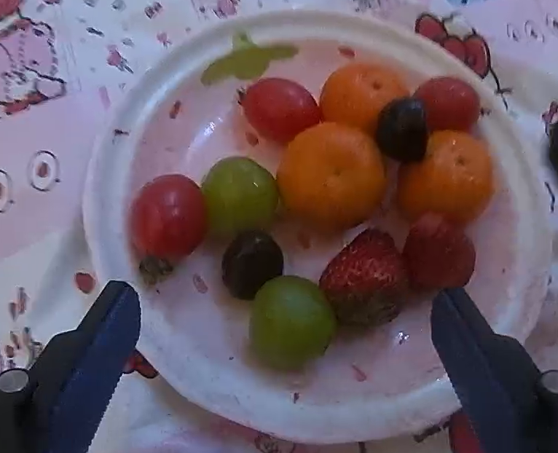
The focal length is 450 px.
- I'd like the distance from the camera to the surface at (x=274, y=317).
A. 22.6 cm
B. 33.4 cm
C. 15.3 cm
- C
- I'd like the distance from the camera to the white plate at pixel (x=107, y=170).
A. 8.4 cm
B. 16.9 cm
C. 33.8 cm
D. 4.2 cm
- B
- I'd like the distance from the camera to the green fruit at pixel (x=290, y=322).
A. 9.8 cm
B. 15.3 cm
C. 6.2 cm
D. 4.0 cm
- B
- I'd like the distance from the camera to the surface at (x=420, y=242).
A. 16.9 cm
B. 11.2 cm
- A
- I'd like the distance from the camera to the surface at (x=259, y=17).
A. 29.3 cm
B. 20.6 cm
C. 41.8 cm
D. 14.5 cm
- B
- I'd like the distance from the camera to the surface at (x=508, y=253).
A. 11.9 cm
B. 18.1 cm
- B
